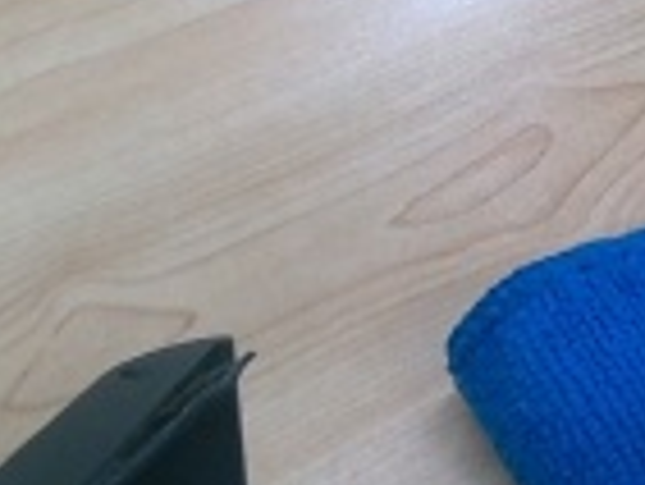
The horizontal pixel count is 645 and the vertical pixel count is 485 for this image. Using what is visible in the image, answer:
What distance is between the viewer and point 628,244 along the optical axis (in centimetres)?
15.1

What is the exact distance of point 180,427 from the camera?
0.087 metres

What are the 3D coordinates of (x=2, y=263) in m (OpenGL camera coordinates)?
(-0.052, -0.004, -0.180)

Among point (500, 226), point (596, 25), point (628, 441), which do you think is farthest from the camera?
point (596, 25)

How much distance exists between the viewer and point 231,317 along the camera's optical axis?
17.0cm

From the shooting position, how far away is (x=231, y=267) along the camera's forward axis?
0.577 ft

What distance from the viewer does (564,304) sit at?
143 millimetres

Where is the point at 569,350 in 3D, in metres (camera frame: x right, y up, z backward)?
(0.036, -0.015, -0.140)

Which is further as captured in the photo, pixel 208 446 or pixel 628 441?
pixel 628 441

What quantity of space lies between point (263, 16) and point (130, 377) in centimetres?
13.0

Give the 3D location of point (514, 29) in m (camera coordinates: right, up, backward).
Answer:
(0.040, 0.043, -0.204)

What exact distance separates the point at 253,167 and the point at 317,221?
1.7 centimetres

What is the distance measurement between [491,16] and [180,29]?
0.062 metres

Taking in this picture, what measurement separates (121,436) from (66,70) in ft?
0.448

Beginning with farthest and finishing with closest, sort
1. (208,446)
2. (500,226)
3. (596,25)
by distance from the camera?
(596,25), (500,226), (208,446)

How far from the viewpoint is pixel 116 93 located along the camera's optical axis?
0.660ft

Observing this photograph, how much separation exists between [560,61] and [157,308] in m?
0.092

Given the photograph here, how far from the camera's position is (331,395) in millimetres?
160

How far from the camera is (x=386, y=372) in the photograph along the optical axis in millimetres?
161

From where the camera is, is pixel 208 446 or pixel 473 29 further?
pixel 473 29

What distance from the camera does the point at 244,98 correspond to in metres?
0.199
